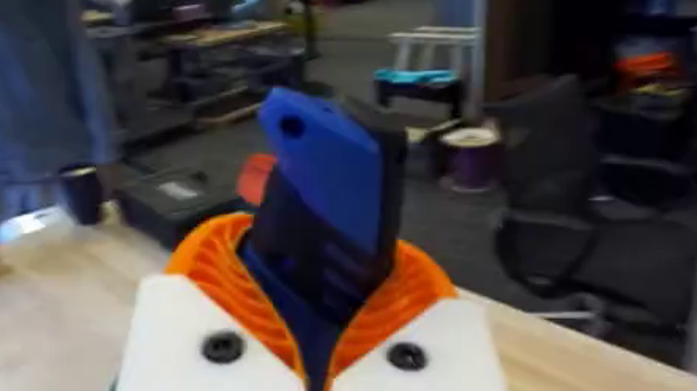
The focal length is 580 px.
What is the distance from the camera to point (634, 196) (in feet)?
7.522

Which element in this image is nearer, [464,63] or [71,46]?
[71,46]

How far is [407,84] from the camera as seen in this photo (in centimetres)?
357.5

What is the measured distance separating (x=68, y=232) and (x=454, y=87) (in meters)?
2.855

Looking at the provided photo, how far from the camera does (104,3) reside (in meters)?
4.453

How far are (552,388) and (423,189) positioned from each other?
267.3cm

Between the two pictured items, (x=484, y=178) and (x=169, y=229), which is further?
(x=484, y=178)

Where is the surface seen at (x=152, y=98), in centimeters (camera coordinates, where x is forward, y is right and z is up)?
(495.2, -173.0, 85.6)

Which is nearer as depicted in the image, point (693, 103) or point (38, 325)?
point (38, 325)

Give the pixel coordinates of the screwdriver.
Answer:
(330, 212)

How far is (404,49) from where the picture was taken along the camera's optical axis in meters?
3.887

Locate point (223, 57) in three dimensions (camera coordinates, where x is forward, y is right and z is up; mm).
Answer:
(5028, -1114, 1226)

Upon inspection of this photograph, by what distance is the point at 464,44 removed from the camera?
11.844 ft

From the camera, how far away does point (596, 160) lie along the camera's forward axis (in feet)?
6.273

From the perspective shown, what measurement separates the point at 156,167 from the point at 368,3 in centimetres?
346.8

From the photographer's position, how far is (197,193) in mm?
1007

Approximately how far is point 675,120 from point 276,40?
3.537 meters

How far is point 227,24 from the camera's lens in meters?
5.218
